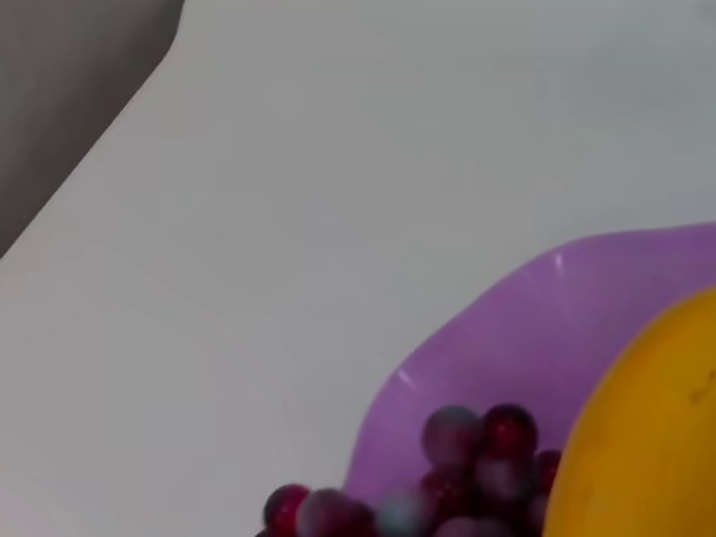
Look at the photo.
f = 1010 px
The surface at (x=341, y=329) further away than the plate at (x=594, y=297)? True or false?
True.
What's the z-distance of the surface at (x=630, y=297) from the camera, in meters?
0.339 meters.
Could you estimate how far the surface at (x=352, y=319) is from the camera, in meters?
0.413 meters.
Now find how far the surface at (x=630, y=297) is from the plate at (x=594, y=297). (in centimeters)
1.2 centimeters.
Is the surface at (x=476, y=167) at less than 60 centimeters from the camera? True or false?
True.
